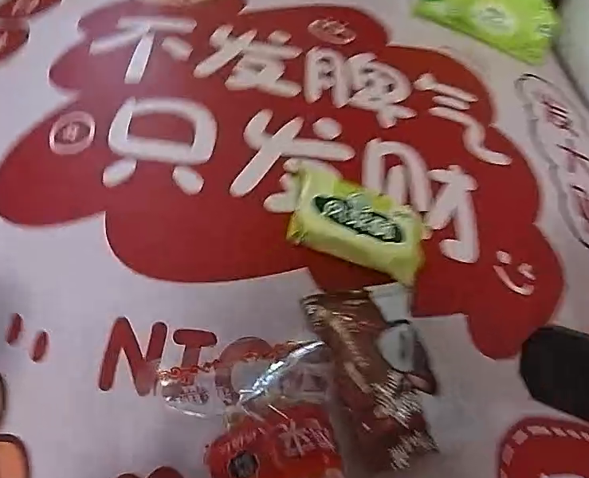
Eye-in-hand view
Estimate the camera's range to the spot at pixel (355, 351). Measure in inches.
approx. 7.2 inches
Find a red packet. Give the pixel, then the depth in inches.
(274, 466), 5.4 inches
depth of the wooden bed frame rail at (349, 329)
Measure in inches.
I don't see any wooden bed frame rail in this image.
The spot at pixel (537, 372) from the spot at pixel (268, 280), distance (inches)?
approx. 5.1 inches
